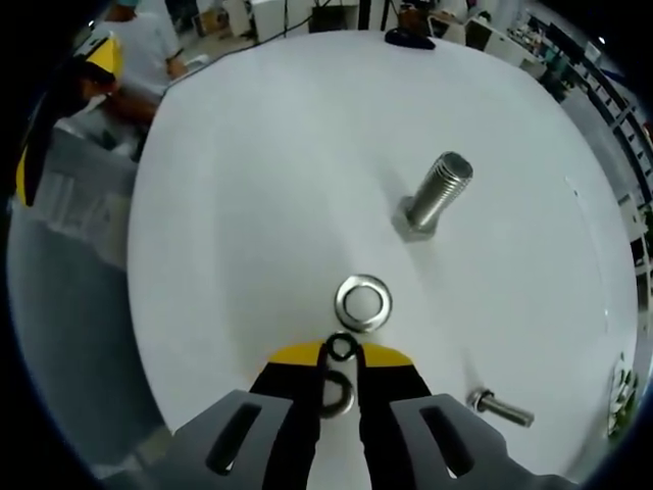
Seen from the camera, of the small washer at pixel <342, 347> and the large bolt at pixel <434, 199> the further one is the small washer.
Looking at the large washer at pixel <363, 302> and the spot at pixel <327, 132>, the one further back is the spot at pixel <327, 132>.
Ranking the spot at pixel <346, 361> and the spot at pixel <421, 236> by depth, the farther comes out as the spot at pixel <421, 236>.
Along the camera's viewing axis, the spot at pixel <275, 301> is 0.13 m out.
